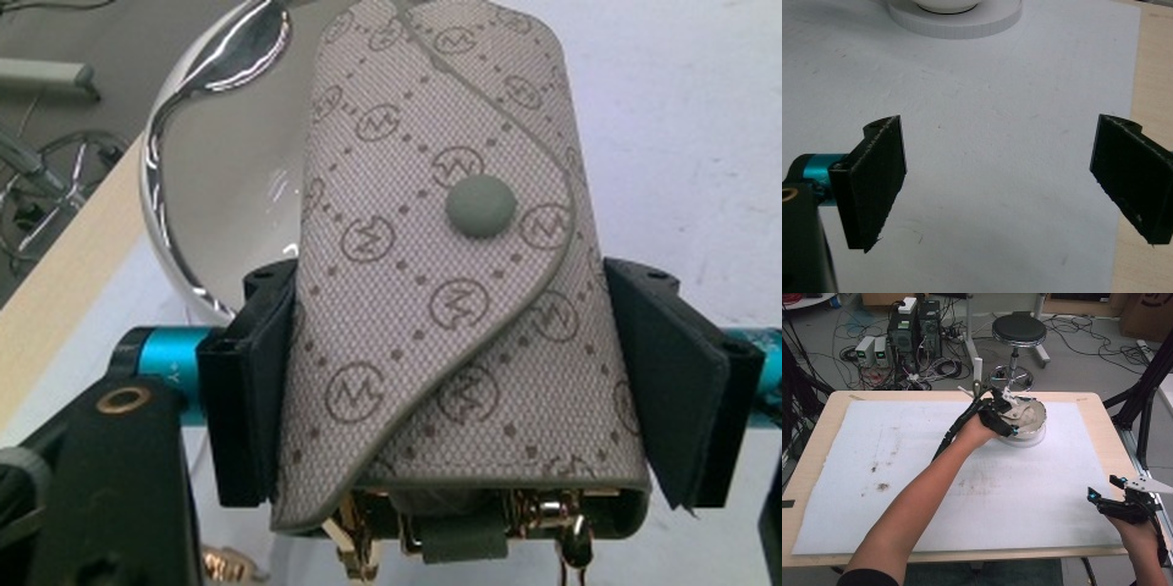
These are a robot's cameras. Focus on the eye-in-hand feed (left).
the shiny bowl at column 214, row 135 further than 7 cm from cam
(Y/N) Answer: Y
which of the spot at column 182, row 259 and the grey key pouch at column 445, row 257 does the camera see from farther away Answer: The spot at column 182, row 259
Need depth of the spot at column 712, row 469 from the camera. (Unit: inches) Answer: ~2.8 in
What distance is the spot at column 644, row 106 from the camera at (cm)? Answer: ~26.1 cm
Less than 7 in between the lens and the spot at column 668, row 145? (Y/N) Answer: N
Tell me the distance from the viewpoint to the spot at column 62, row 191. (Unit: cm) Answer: ~106.0 cm
